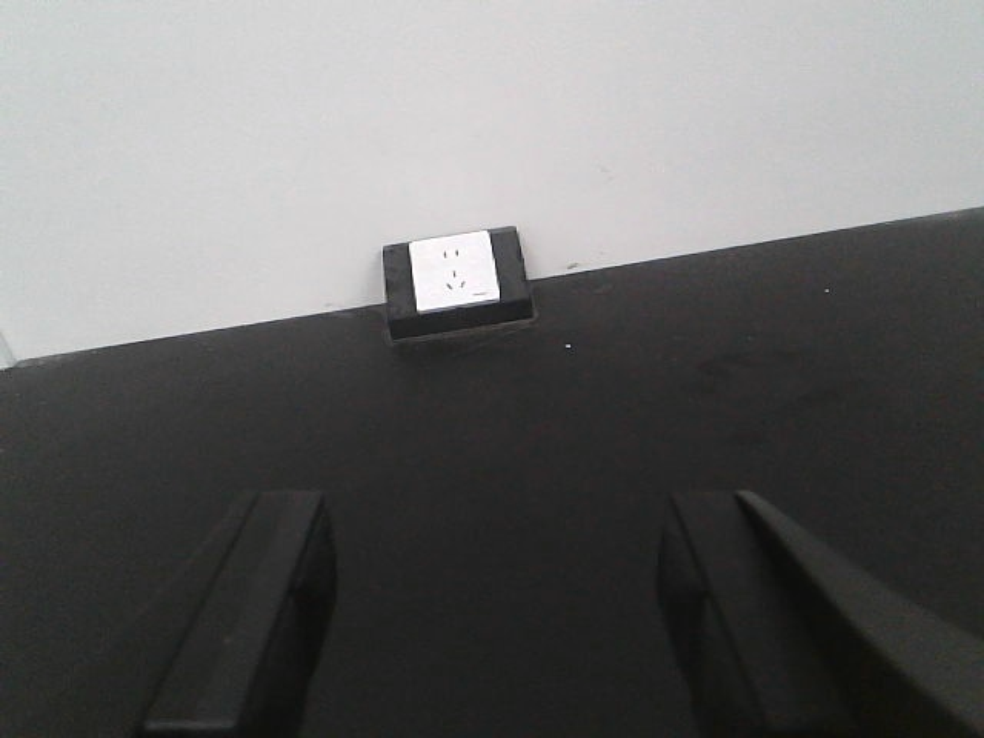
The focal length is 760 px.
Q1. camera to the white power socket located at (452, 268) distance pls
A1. I'd say 0.775 m.

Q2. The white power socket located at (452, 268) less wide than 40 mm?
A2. no

